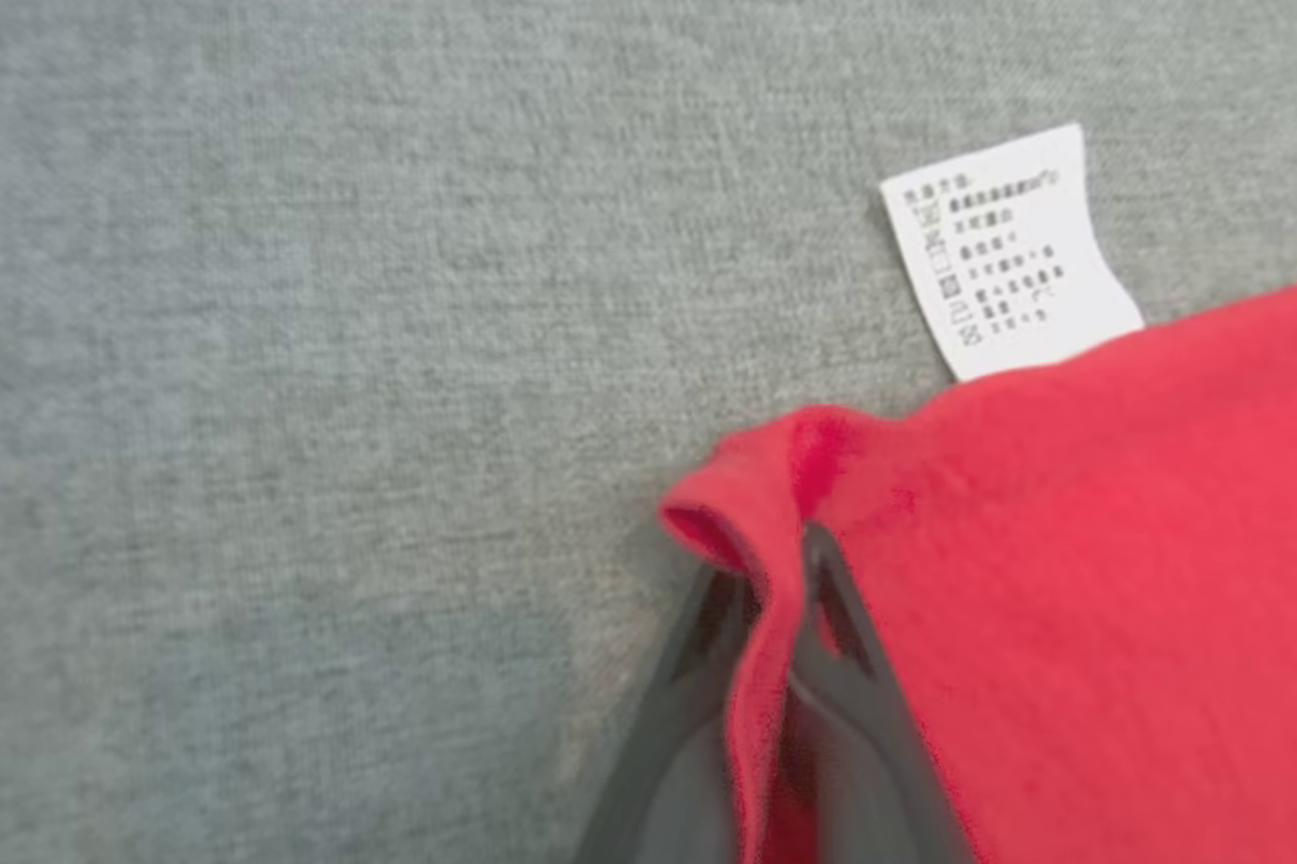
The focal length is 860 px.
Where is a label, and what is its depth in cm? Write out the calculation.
Pixel: (1024, 299)
Endpoints: (978, 153), (1046, 362)
Apparent size = sqrt((1046 - 978)**2 + (362 - 153)**2) = 220 px
Actual size ~ 2.9 cm
Distance from the camera = focal length * actual size / apparent size = 860 * 2.9 / 220 = 11.3 cm
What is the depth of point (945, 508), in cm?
10.0
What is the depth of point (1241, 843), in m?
0.098
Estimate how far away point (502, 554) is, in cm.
8.8
